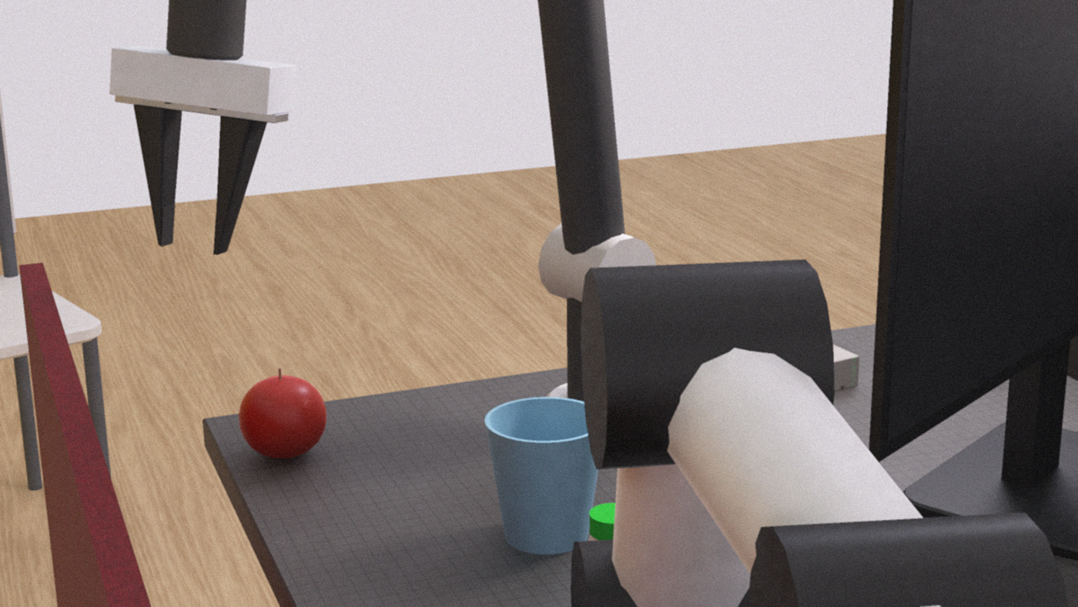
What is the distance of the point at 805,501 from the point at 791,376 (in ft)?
0.258

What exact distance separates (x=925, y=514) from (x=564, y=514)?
0.291 metres

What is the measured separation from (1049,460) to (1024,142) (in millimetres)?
312

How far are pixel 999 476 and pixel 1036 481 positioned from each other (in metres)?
0.029

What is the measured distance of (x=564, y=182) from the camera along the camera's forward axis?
4.521ft

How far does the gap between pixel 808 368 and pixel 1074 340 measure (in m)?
1.038

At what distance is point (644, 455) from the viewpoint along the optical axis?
81.4 cm

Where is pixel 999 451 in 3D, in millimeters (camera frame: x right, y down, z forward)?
(388, 124, 1398)

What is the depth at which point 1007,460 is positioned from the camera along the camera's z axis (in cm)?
133.3

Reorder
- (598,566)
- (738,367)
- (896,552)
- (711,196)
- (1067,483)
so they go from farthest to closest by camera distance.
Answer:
(711,196) → (1067,483) → (598,566) → (738,367) → (896,552)

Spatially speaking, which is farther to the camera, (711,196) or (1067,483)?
(711,196)

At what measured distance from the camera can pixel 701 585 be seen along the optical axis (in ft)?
2.886

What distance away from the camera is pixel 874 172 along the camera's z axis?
598.4 cm

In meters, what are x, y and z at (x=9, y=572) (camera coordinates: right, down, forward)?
(-0.981, 0.499, 3.077)

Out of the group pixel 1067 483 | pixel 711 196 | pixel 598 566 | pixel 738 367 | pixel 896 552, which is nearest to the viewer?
pixel 896 552

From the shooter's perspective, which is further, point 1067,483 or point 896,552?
point 1067,483

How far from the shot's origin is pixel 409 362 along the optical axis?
13.576ft

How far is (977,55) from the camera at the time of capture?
1.079 metres

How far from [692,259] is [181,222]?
170.7 centimetres

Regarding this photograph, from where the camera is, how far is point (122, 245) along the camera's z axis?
17.017 ft

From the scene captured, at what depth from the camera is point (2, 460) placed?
3580 millimetres

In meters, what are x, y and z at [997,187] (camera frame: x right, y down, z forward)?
(0.316, -0.080, 1.143)

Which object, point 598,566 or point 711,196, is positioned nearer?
point 598,566
